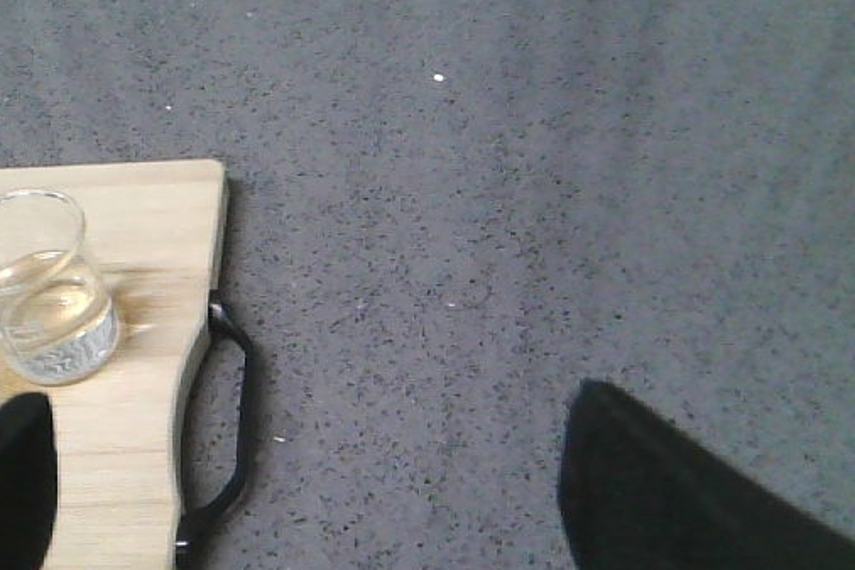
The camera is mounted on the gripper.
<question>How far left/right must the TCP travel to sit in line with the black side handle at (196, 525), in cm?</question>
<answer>left by 4.0 cm</answer>
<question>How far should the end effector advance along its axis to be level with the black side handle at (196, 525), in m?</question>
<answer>about 0.126 m</answer>
